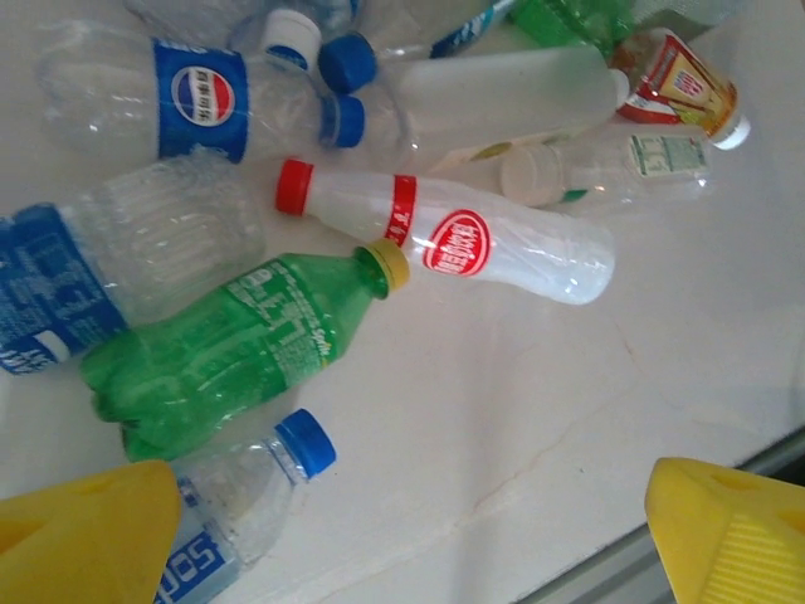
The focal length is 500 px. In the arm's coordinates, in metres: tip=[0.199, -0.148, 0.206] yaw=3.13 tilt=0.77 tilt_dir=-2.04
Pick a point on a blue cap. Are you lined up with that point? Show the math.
Blue cap: at (306, 441)
Spot straight below the gripper: (282, 445)
Error right in the picture ≈ 0.011 m
Error up in the picture ≈ 0.002 m
Picture right, in the arm's axes = (cos(yaw), sin(yaw)) = (cos(3.13), sin(3.13)) = (-1.000, 0.012)
Picture up, in the arm's axes = (-sin(yaw), cos(yaw)) = (-0.012, -1.000)
Move = error right · picture right + error up · picture up = 0.011 · (-1.000, 0.012) + 0.002 · (-0.012, -1.000) = (-0.011, -0.002) m
Goal = tip + move = (0.199, -0.148) + (-0.011, -0.002) = (0.188, -0.150) m
Length of the move = √((-0.011)² + (-0.002)²) = 0.011 m
Lined up (within 0.02 m)? 0.011 < 0.02, so yes
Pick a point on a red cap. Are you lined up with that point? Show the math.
Red cap: at (297, 173)
Spot straight below the gripper: (282, 445)
Error right in the picture ≈ 0.003 m
Error up in the picture ≈ 0.142 m
Picture right, in the arm's axes = (cos(yaw), sin(yaw)) = (cos(3.13), sin(3.13)) = (-1.000, 0.012)
Picture up, in the arm's axes = (-sin(yaw), cos(yaw)) = (-0.012, -1.000)
Move = error right · picture right + error up · picture up = 0.003 · (-1.000, 0.012) + 0.142 · (-0.012, -1.000) = (-0.005, -0.142) m
Goal = tip + move = (0.199, -0.148) + (-0.005, -0.142) = (0.194, -0.290) m
Length of the move = √((-0.005)² + (-0.142)²) = 0.142 m
Lined up (within 0.02 m)? 0.142 ≥ 0.02, so no
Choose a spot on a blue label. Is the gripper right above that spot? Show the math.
Blue label: at (203, 82)
Spot straight below the gripper: (282, 445)
Error right in the picture ≈ -0.047 m
Error up in the picture ≈ 0.164 m
Picture right, in the arm's axes = (cos(yaw), sin(yaw)) = (cos(3.13), sin(3.13)) = (-1.000, 0.012)
Picture up, in the arm's axes = (-sin(yaw), cos(yaw)) = (-0.012, -1.000)
Move = error right · picture right + error up · picture up = -0.047 · (-1.000, 0.012) + 0.164 · (-0.012, -1.000) = (0.045, -0.165) m
Goal = tip + move = (0.199, -0.148) + (0.045, -0.165) = (0.244, -0.313) m
Length of the move = √(0.045² + (-0.165)²) = 0.171 m
Lined up (within 0.02 m)? 0.171 ≥ 0.02, so no
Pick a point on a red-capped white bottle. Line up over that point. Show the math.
Red-capped white bottle: at (454, 229)
Spot straight below the gripper: (282, 445)
Error right in the picture ≈ 0.087 m
Error up in the picture ≈ 0.113 m
Picture right, in the arm's axes = (cos(yaw), sin(yaw)) = (cos(3.13), sin(3.13)) = (-1.000, 0.012)
Picture up, in the arm's axes = (-sin(yaw), cos(yaw)) = (-0.012, -1.000)
Move = error right · picture right + error up · picture up = 0.087 · (-1.000, 0.012) + 0.113 · (-0.012, -1.000) = (-0.088, -0.112) m
Goal = tip + move = (0.199, -0.148) + (-0.088, -0.112) = (0.111, -0.260) m
Length of the move = √((-0.088)² + (-0.112)²) = 0.142 m
Already lined up (within 0.02 m)? 0.142 ≥ 0.02, so no
